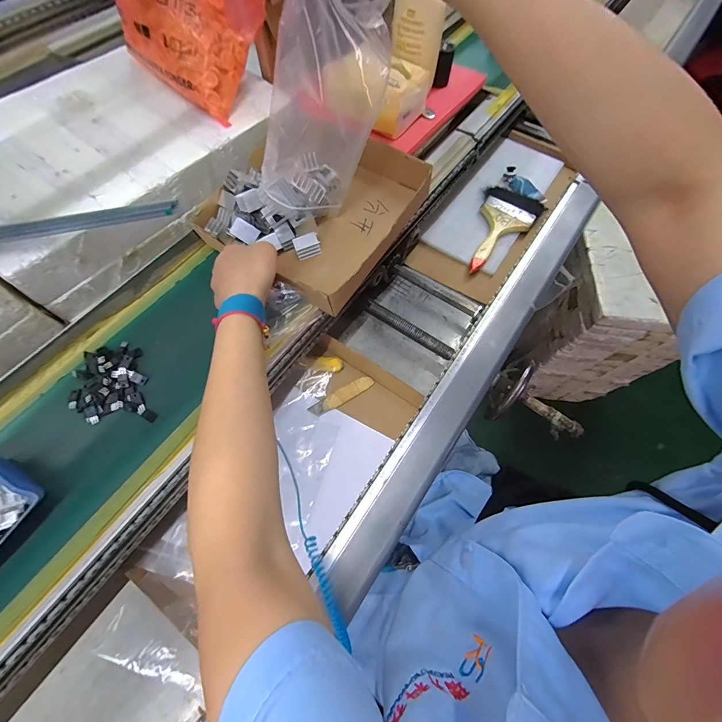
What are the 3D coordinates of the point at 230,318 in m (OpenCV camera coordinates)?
(-0.111, -0.036, 0.288)

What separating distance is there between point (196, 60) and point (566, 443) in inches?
53.88

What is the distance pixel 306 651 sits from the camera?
0.538ft

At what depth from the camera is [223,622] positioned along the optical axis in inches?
7.11

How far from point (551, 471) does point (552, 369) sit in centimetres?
41.2

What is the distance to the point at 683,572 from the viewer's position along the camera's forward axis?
5.56 inches

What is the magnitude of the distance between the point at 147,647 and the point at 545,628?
1.221 ft

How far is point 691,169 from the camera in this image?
208 mm

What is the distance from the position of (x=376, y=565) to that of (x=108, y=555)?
25.3 centimetres

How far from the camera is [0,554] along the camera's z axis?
31.8 centimetres

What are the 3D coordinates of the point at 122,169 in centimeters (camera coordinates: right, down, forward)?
(-31.1, -24.9, 44.2)

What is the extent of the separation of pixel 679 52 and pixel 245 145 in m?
1.095

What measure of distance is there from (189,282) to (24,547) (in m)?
0.329

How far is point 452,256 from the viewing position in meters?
0.601

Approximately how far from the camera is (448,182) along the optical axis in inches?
21.54

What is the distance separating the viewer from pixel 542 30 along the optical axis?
0.202m

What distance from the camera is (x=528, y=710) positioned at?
122mm

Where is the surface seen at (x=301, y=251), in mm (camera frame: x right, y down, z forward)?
(-76, -139, 431)

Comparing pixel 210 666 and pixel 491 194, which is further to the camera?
pixel 491 194

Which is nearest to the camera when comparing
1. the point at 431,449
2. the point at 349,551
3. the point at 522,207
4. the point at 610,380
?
the point at 349,551

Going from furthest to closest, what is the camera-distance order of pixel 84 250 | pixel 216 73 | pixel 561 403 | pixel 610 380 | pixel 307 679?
pixel 561 403 → pixel 610 380 → pixel 216 73 → pixel 84 250 → pixel 307 679

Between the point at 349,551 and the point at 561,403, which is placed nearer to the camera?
the point at 349,551

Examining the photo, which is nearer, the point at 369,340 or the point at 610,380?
the point at 369,340
